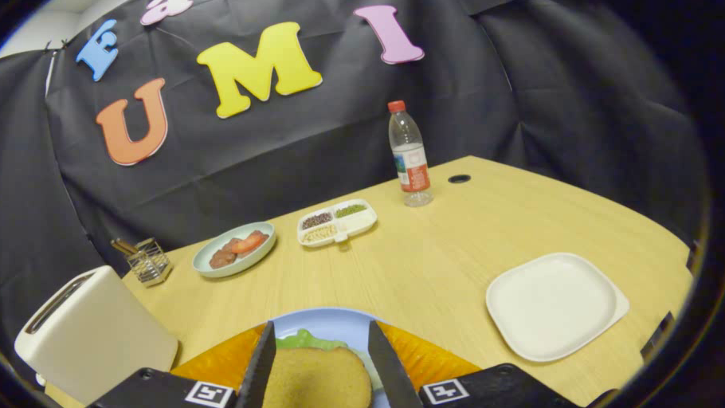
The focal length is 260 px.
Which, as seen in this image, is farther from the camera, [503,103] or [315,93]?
[503,103]

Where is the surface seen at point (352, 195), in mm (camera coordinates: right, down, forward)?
(-27, -27, 711)

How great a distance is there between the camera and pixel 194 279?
0.435 meters

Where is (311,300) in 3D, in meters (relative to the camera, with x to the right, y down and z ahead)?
(-0.066, 0.150, 0.322)

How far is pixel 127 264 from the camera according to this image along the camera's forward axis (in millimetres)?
658

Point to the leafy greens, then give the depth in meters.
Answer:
[309,339], 0.217 meters

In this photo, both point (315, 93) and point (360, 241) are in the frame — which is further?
point (315, 93)

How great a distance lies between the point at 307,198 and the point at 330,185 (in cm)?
8.8

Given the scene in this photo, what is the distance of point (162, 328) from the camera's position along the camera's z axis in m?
0.209

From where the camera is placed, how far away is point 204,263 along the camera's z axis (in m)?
0.475

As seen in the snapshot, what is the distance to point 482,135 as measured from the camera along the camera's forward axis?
2.820 feet

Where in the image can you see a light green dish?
(209, 264)

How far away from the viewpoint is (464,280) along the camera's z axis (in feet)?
0.946

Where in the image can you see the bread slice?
(313, 390)

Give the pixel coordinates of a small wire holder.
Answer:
(148, 260)

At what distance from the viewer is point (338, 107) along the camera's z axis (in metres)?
0.751

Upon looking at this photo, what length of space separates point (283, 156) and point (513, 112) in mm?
891

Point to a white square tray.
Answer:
(556, 304)

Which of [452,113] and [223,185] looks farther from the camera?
[452,113]

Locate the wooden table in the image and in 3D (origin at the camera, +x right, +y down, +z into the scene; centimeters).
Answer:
(433, 271), at (9.6, 10.1, 32.4)

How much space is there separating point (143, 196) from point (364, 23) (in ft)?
3.418

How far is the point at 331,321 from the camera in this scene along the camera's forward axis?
24.2 centimetres

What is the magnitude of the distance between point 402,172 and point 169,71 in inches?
33.66
